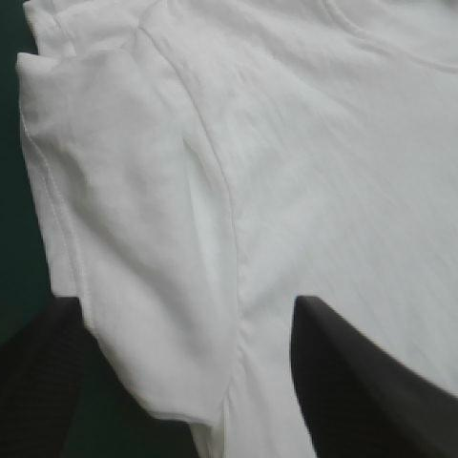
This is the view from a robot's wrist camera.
From the T-shirt at (236, 157), is the gripper toward the right or left edge of the image?
Left.
Keeping the T-shirt at (236, 157) where it is, which way must the short sleeve at (128, 181) be moved to reach it, right or left?
Right.
